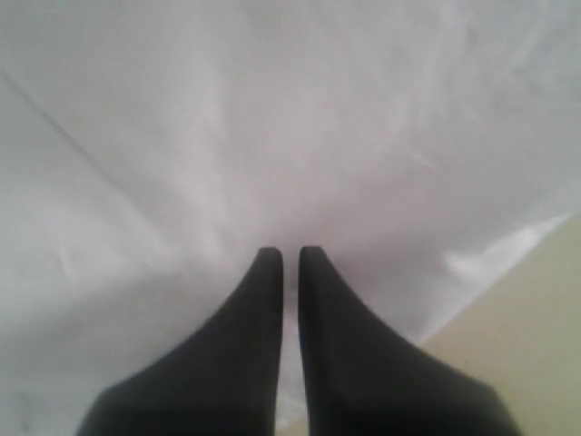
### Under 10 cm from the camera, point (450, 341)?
no

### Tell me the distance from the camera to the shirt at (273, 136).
12.8 cm

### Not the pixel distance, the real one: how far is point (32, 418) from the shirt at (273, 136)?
11.4 cm

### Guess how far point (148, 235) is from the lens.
13.3 cm

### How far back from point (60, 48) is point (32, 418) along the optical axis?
2.3 cm

